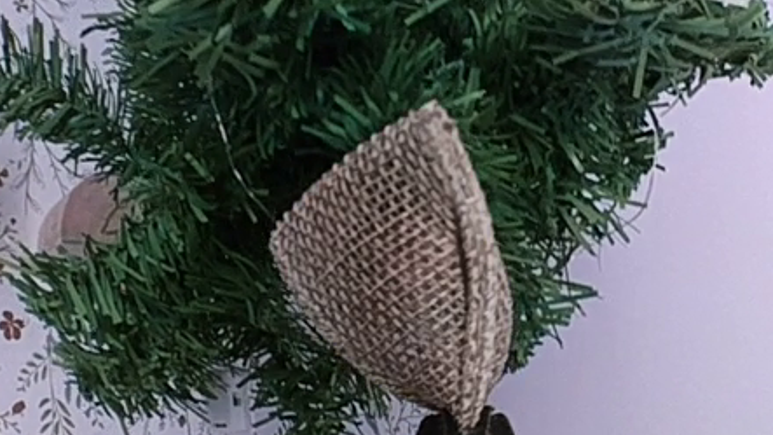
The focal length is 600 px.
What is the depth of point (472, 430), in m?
0.085
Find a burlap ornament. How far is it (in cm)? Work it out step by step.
Pixel: (388, 257)
Edge pixels: (345, 158), (482, 406)
Span in the image = √((482 - 345)² + (406 - 158)²) = 283 px
True span ≈ 4.5 cm
Depth = focal length · true span / span in the image = 600 · 4.5 / 283 = 9.5 cm
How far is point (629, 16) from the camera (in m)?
0.143
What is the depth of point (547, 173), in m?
0.166
